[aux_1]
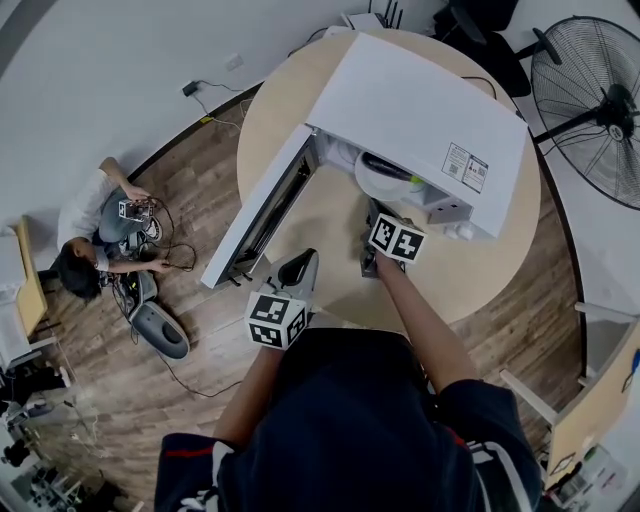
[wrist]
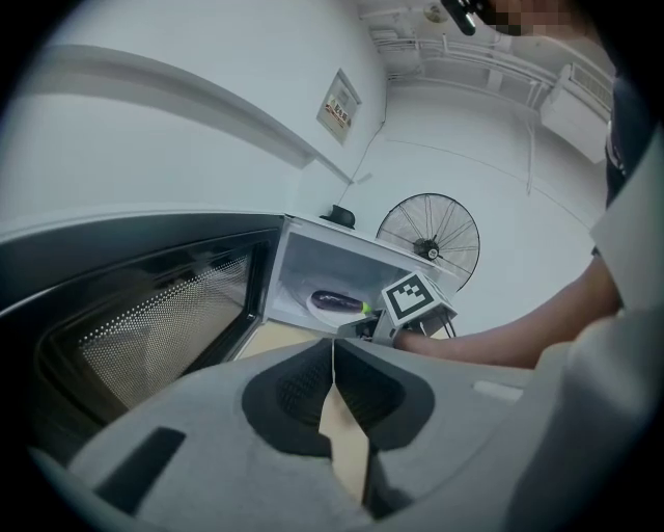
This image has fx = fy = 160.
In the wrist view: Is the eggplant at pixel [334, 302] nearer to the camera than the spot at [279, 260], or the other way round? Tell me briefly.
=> Pretty sure it's the spot at [279, 260].
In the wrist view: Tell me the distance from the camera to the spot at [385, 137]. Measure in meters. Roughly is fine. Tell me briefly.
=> Maybe 1.48 metres.
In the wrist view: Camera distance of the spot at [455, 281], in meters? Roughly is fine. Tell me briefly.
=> 0.31 metres.
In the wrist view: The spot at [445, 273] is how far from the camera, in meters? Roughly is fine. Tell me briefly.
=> Depth: 0.30 metres.
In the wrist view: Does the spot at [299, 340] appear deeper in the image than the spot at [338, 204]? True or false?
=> False
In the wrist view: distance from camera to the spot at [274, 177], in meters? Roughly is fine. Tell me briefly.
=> It's roughly 1.03 metres from the lens.
